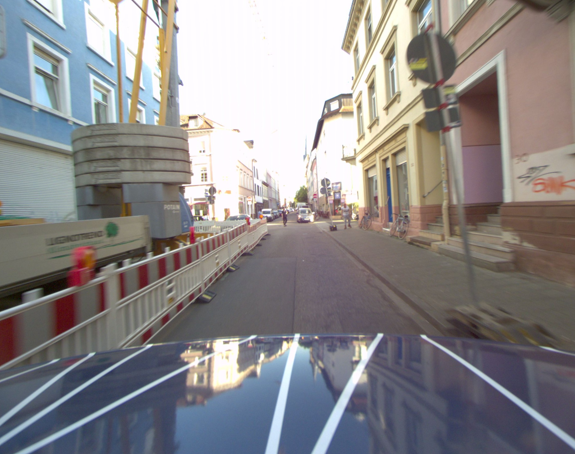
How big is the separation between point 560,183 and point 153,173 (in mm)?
7792

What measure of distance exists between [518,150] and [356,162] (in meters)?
12.1

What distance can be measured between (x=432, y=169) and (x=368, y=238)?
4.19 m

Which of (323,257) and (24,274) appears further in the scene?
(323,257)

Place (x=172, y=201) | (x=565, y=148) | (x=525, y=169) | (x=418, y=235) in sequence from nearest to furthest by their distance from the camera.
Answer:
1. (x=565, y=148)
2. (x=525, y=169)
3. (x=172, y=201)
4. (x=418, y=235)

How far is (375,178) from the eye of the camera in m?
13.4

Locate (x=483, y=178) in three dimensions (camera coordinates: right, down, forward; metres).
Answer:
(4.79, -1.18, 5.72)

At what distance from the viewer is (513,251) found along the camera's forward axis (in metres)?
4.31

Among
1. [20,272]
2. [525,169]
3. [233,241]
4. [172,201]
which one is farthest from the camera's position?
[233,241]

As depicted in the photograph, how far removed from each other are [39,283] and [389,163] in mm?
10803

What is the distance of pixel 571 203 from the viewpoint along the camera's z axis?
335cm

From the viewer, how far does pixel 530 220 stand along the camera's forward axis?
3.91 meters

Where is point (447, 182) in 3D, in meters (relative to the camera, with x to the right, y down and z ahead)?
(4.11, -1.14, 6.04)

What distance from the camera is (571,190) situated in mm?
3313

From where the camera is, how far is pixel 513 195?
424cm

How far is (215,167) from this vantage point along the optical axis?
29496 millimetres

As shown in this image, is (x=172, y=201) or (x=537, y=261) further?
(x=172, y=201)

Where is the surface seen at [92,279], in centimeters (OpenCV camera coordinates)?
(-249, 67, 333)

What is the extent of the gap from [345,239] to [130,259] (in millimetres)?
9301

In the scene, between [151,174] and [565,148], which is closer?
[565,148]

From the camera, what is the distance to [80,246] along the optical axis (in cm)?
312

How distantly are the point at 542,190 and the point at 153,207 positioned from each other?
7959mm

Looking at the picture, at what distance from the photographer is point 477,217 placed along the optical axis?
5704 millimetres
